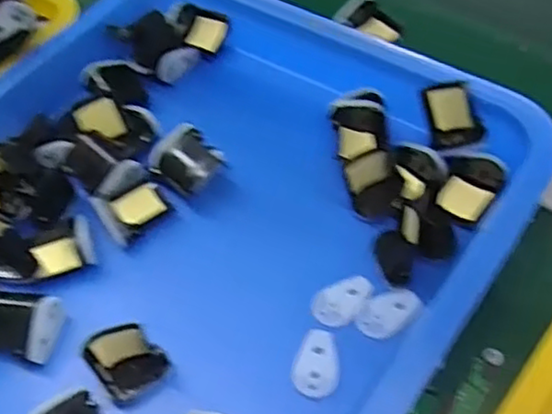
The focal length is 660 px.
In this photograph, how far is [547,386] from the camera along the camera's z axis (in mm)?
301

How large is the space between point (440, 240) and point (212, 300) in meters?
0.136

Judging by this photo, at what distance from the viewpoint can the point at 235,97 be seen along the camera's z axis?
0.491m

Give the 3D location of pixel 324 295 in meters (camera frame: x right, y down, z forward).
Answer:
(0.027, 0.049, 0.363)

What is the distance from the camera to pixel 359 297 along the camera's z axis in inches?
14.24

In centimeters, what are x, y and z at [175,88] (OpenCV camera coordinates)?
(-7.3, -8.6, 48.0)

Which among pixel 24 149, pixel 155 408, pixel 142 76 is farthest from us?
pixel 142 76

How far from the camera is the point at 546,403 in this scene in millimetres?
298

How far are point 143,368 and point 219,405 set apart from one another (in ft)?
0.150

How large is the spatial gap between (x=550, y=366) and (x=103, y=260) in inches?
9.78

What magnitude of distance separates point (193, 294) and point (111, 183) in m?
0.089

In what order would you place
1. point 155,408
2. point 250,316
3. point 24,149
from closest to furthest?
point 155,408 < point 250,316 < point 24,149

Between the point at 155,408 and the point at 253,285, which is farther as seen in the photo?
the point at 253,285

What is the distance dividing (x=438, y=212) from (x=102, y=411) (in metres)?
0.213

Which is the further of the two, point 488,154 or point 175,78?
point 175,78

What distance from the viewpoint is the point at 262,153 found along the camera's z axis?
1.522ft

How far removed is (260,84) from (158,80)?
7.6 centimetres

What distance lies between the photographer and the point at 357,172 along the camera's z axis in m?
0.381

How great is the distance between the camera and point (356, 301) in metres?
0.361

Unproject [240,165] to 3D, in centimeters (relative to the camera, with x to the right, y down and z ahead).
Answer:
(-2.4, -2.8, 44.8)

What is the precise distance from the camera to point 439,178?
1.300ft

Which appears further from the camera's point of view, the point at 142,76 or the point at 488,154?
the point at 142,76

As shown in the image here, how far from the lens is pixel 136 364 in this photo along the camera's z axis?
0.343 meters
